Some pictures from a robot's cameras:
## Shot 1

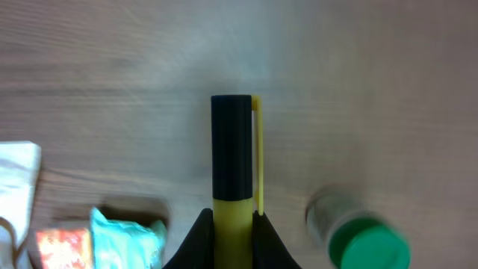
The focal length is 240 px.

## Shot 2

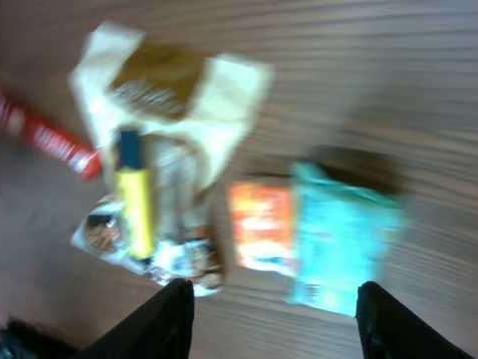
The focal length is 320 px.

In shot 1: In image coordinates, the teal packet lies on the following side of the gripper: left.
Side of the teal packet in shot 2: right.
